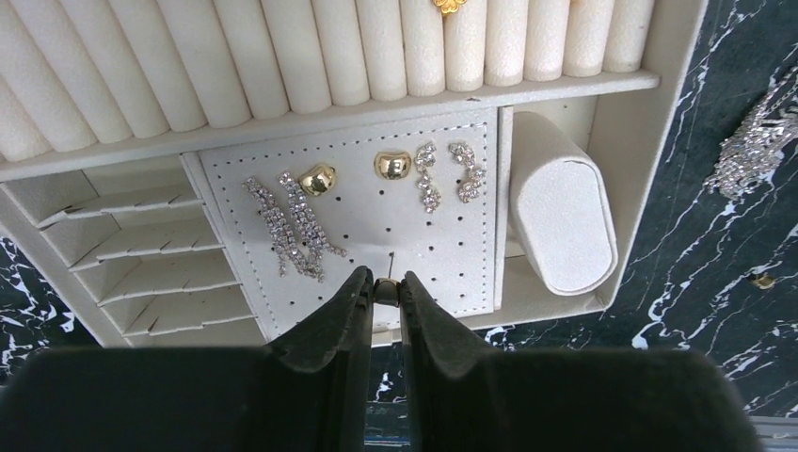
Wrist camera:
Q: If I drag the gold stud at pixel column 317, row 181 straight away from the jewelry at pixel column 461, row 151, which way does it move in the image, left or right?
A: left
Q: To put a marker next to the gold stud on the side nearest the jewelry, should it go on the left or right of the gold stud in the photo?
A: right
